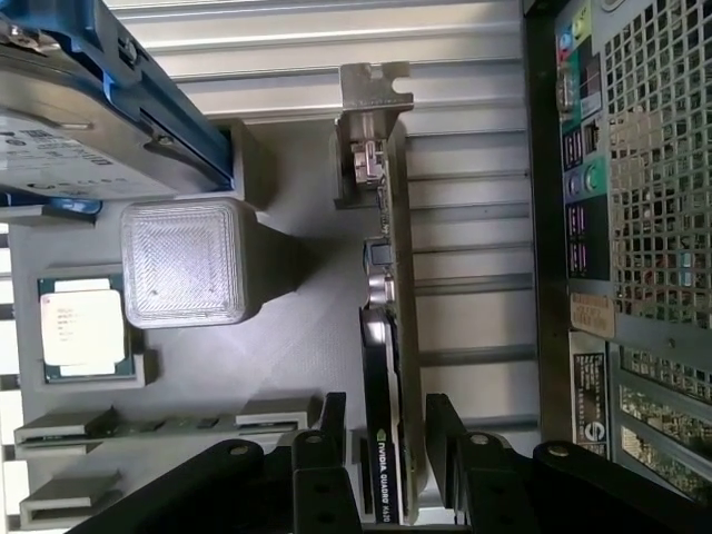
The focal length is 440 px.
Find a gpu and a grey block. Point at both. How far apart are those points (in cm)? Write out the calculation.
Gpu: at (385, 356), depth ≈ 16.3 cm
Grey block: at (183, 261), depth ≈ 9.7 cm
Offset in the image plane ≈ 6.0 cm
Depth offset = 16.3 - 9.7 = 6.6 cm
Total distance = sqrt(offset in the image plane^2 + depth offset^2) = sqrt(6.0^2 + 6.6^2) = 8.9 cm
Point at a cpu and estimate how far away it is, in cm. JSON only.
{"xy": [83, 323], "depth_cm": 22.1}
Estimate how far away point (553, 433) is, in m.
0.225
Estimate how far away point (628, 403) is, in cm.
20.9
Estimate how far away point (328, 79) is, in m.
0.240
